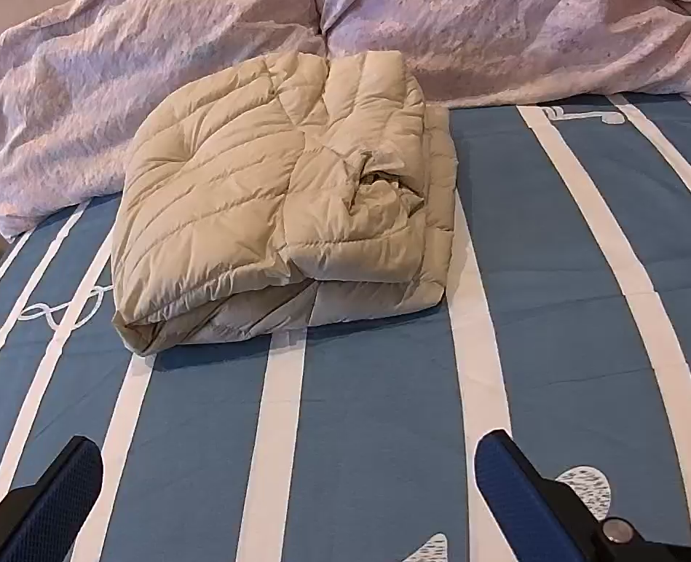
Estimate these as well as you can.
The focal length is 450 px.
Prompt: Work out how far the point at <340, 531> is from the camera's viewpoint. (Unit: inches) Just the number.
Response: 8.5

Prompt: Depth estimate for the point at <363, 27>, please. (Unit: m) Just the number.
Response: 0.488

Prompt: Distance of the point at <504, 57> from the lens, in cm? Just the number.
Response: 46.0

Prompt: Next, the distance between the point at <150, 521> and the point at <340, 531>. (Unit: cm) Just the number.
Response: 12.7

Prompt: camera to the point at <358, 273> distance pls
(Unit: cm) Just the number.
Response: 28.5

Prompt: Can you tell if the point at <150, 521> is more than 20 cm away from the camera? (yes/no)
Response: yes

